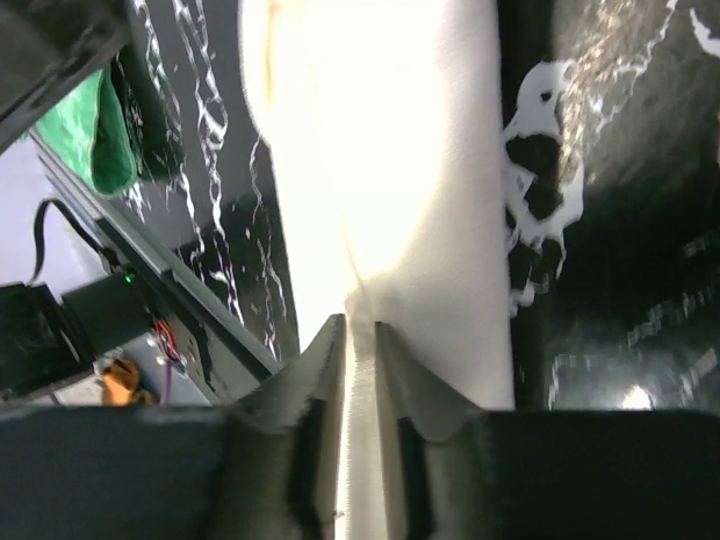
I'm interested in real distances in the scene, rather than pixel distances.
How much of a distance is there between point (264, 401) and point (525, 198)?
0.257 feet

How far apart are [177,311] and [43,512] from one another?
14.13 inches

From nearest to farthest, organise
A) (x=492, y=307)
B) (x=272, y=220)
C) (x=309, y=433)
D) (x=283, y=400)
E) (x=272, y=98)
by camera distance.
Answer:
(x=309, y=433), (x=283, y=400), (x=492, y=307), (x=272, y=98), (x=272, y=220)

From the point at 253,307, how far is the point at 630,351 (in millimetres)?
204

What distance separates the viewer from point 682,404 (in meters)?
0.105

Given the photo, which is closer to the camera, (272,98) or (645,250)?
(645,250)

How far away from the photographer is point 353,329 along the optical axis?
0.149 metres

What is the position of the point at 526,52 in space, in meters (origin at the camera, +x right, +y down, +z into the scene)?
(0.036, -0.047, 0.098)

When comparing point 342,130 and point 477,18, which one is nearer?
point 477,18

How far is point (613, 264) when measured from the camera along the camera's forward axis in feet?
0.340

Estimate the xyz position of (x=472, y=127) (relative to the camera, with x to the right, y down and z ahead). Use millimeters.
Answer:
(26, -34, 107)

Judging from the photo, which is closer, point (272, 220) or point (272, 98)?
point (272, 98)

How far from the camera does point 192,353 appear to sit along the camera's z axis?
1.245 ft

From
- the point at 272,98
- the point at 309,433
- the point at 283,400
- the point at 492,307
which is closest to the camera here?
the point at 309,433

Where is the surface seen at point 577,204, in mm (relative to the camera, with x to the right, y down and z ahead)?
(50, -15, 104)

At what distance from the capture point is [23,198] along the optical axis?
0.593 meters

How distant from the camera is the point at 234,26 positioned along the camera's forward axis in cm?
17.1

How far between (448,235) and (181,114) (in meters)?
0.177

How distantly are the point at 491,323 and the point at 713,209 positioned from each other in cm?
5.6

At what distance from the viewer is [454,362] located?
13.1cm

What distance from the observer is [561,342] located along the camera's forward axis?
123mm

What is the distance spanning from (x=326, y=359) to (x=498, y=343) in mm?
51

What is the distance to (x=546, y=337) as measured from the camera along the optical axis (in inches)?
4.94
